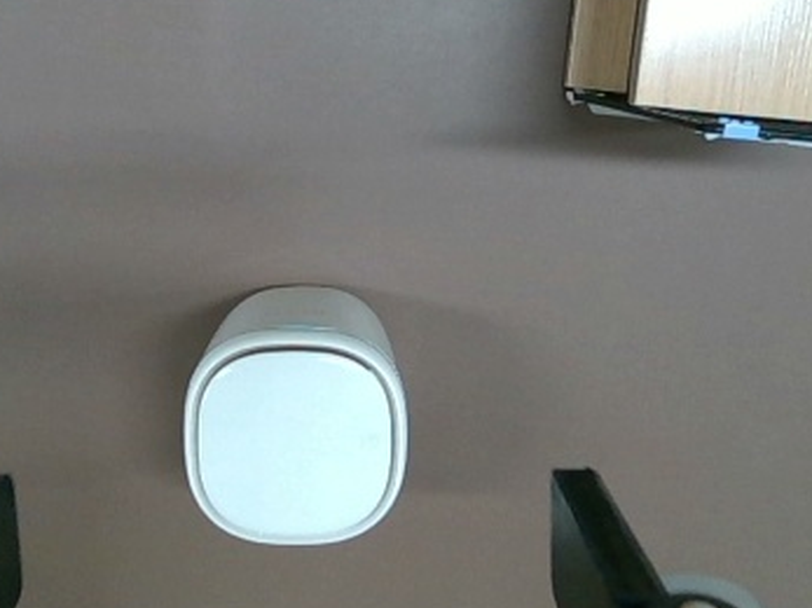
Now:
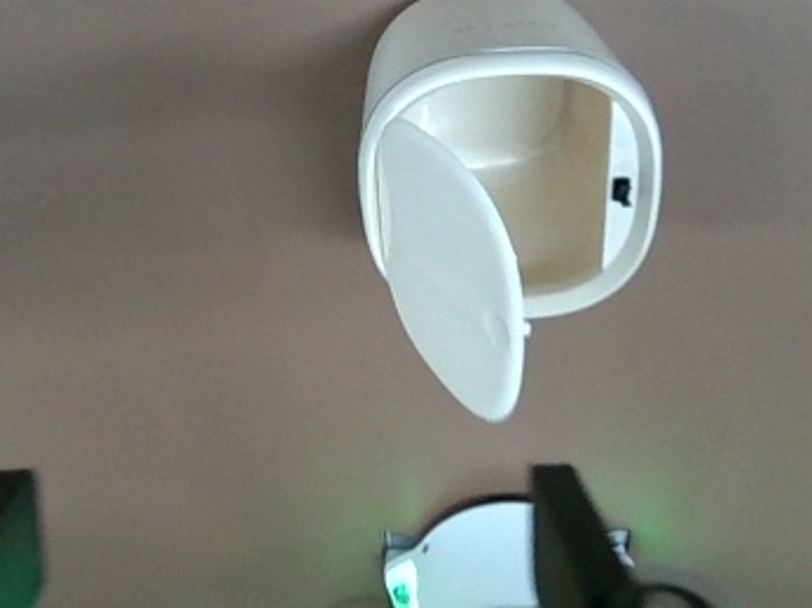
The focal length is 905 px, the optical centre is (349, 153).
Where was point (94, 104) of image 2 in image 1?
out of view
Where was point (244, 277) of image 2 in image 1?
[92, 515]
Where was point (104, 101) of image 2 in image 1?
[1, 350]
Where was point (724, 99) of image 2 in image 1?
[483, 393]
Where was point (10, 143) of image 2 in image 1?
out of view
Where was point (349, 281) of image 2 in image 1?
[180, 527]
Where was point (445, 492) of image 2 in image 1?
out of view
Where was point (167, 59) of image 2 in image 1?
[57, 322]
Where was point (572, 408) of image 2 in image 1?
out of view
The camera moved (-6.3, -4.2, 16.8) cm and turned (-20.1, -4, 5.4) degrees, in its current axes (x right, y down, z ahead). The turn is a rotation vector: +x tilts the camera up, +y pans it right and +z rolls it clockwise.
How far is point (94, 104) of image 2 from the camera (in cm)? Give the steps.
In image 1: out of view, so can't triangulate
Depth: about 53.5 cm
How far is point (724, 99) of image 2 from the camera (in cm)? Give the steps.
In image 1: (483, 393)
Lens distortion: small
With the camera's turn undone = (483, 393) rotated by (20.1, 4, -5.4) degrees = (551, 55)
Disparity in x = 551 - 724 = -173 px
Pixels from centre = 551 - 349 = 202 px
Depth = (focal length * move right - pixels from centre * move ahead) / disparity = (905 * (-6.3) - 202 * 16.8) / (-173) = (-5701.5 - 3393.6) / (-173) = -9095.1 / (-173) = 52.6 cm
